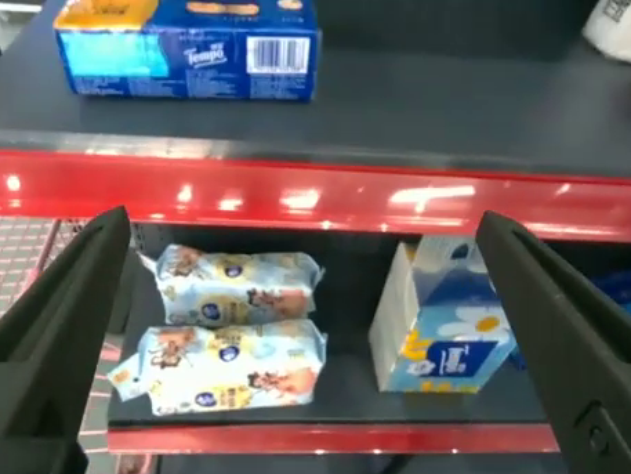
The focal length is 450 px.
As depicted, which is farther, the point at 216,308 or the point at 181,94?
the point at 216,308

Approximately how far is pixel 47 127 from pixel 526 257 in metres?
0.276

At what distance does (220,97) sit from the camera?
0.988 ft

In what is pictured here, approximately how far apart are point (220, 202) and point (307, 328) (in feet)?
1.086

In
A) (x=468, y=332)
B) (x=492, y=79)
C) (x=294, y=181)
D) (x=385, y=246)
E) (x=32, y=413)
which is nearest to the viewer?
(x=32, y=413)

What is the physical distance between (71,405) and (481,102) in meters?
0.329

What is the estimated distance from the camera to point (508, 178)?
282mm

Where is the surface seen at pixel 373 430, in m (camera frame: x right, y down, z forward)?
(0.073, 0.251, 0.596)

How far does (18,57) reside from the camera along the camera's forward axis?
32.7cm

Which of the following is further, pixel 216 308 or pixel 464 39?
pixel 216 308

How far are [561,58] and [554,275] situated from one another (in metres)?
0.370

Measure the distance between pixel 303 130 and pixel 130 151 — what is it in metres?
0.106

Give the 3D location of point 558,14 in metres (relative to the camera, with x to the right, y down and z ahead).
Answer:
(0.237, -0.219, 0.475)

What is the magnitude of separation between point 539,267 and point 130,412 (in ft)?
1.923

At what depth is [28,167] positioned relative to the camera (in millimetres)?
247

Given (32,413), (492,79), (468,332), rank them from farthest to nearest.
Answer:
(468,332) → (492,79) → (32,413)

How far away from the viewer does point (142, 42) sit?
10.57 inches

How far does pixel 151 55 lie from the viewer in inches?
10.83

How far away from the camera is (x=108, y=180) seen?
0.252 metres

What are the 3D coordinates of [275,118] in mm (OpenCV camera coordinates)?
(-27, -77, 296)

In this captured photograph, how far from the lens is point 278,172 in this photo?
26.0cm

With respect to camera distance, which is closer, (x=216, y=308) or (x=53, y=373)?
(x=53, y=373)

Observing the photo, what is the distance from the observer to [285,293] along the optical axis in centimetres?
61.0
